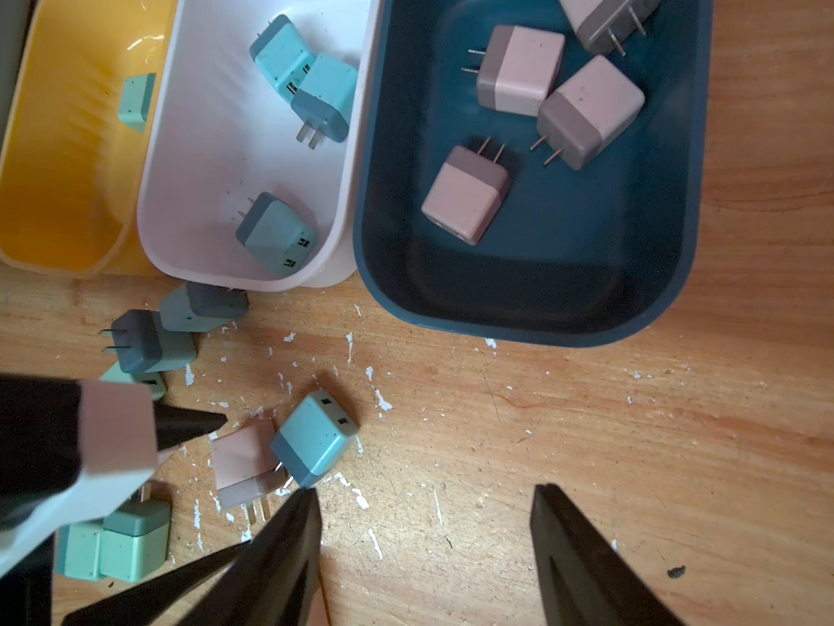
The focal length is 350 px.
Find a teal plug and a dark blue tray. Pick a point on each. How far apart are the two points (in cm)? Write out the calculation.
Teal plug: pixel (281, 53), depth: about 27.2 cm
Dark blue tray: pixel (576, 268), depth: about 22.2 cm
Offset across the image: about 26.2 cm
Depth offset = 27.2 - 22.2 = 5.0 cm
Total distance = sqrt(offset across the image^2 + depth offset^2) = sqrt(26.2^2 + 5.0^2) = 26.7 cm
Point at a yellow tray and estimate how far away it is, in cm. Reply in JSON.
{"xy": [72, 155], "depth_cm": 33.3}
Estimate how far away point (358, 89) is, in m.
0.206
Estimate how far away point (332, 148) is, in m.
0.282
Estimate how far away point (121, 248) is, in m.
0.246
